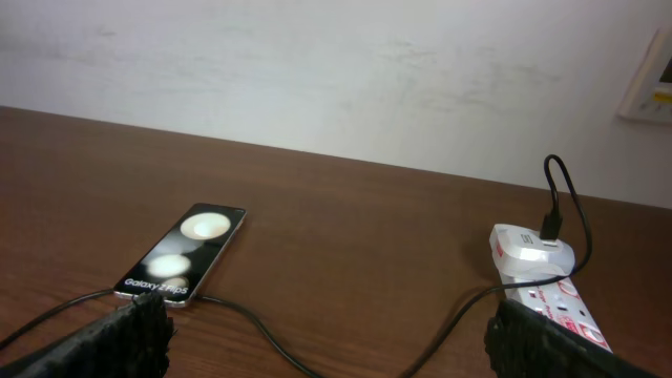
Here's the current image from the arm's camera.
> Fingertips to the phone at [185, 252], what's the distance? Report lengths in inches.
11.9
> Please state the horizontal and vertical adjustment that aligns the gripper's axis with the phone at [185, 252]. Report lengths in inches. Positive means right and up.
-6.1, -5.4
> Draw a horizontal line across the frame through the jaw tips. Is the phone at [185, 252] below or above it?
above
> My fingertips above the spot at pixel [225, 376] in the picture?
yes
